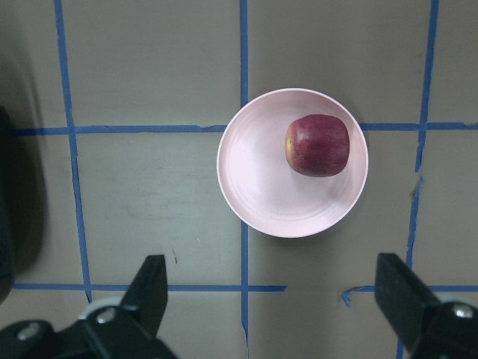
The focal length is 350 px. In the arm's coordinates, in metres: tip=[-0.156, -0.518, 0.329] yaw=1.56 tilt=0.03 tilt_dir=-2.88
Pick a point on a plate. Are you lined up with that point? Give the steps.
Plate: at (284, 203)
Where the gripper would land: (261, 164)
Gap right in the picture ≈ 0.034 m
Gap up in the picture ≈ -0.055 m
Picture right, in the arm's axes = (cos(yaw), sin(yaw)) = (cos(1.56), sin(1.56)) = (0.011, 1.000)
Picture up, in the arm's axes = (-sin(yaw), cos(yaw)) = (-1.000, 0.011)
Move = gap right × picture right + gap up × picture up = 0.034 × (0.011, 1.000) + (-0.055) × (-1.000, 0.011) = (0.055, 0.033) m
Target = tip + move = (-0.156, -0.518) + (0.055, 0.033) = (-0.101, -0.485) m
Length of the move = √(0.055² + 0.033²) = 0.064 m
Lined up (within 0.02 m)? 0.064 ≥ 0.02, so no
